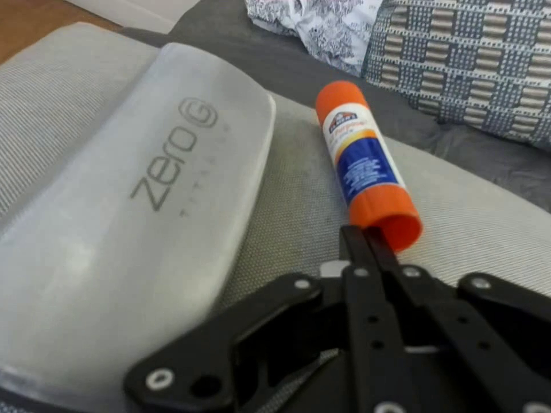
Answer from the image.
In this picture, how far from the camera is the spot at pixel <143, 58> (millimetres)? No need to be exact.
around 259 millimeters

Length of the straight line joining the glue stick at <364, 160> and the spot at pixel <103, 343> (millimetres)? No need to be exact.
around 126 millimeters

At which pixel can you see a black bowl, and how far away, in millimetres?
I don't see a black bowl.

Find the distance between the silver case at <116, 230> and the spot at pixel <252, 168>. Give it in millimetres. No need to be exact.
around 59 millimeters

